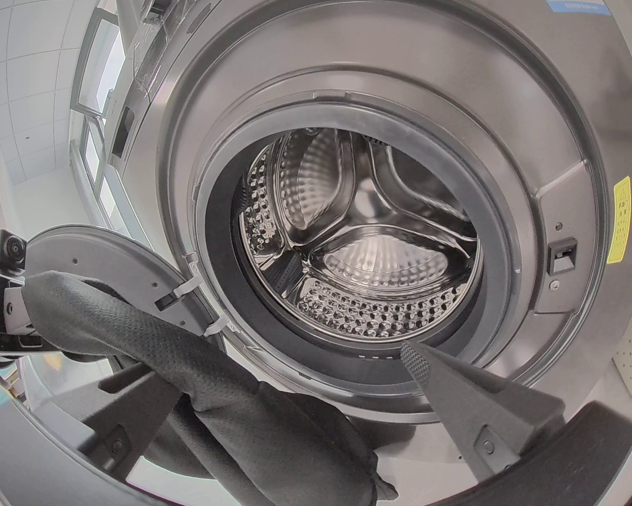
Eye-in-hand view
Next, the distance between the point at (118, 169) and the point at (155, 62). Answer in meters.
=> about 0.241 m
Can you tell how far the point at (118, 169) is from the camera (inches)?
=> about 10.2 in
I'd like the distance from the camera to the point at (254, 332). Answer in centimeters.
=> about 29.4 cm
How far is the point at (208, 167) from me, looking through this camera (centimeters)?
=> about 17.2 cm
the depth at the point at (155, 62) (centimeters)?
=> about 12.3 cm
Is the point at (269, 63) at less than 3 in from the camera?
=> no
